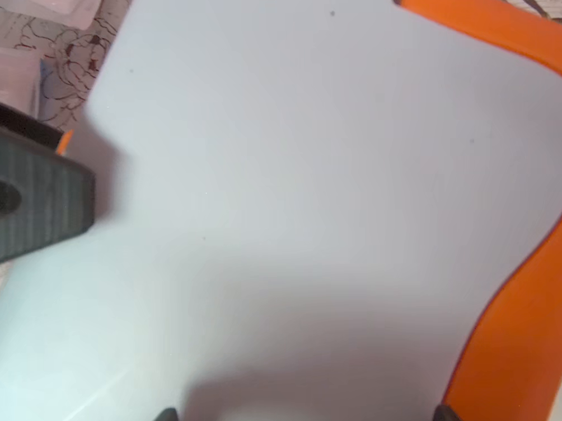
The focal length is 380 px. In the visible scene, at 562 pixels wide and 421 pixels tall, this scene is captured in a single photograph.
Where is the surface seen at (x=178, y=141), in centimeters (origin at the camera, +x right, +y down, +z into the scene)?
(-2.8, -1.8, 10.6)

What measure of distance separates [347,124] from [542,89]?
0.176ft

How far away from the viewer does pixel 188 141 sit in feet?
0.35

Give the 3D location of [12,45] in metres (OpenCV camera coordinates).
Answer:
(-0.189, -0.109, 0.280)

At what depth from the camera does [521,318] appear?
96 mm

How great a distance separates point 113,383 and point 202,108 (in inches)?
2.90

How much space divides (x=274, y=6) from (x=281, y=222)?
0.06 m

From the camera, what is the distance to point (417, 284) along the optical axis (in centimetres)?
9.9

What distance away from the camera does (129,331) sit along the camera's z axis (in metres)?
0.10

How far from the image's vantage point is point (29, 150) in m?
0.09

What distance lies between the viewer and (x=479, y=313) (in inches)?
3.85

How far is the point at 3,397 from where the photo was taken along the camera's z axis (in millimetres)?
106

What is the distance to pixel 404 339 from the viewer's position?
9.9 cm

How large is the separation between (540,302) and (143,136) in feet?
0.38

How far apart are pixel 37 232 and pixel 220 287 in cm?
4.4

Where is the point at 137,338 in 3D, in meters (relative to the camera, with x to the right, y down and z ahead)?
(-0.038, 0.032, 0.104)

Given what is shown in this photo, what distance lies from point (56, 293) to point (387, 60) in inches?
4.28

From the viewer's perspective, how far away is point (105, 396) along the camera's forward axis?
0.341 feet
